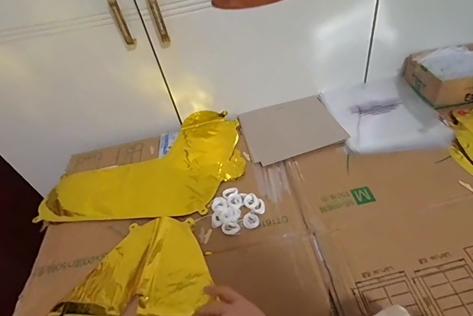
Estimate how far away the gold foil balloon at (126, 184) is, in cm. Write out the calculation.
Edge pixels: (34, 222), (238, 123)
True span ≈ 48.0 cm
Span in the image = √((238 - 34)² + (222 - 123)²) = 227 px
Focal length ≈ 310 px
Distance from the camera = focal length × true span / span in the image = 310 × 48.0 / 227 = 65.6 cm
